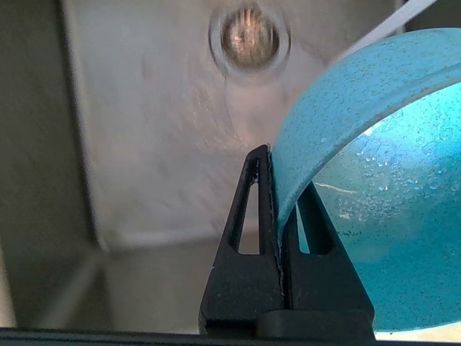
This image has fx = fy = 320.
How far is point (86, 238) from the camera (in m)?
0.408
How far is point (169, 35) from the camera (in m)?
0.424
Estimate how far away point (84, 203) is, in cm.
41.3
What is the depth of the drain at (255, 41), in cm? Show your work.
True size: about 11.3 cm
Edges: (209, 41), (289, 41)
Size in the image = 289 - 209 = 80 px
Distance = focal length * true size / size in the image = 320 * 11.3 / 80 = 45.2 cm
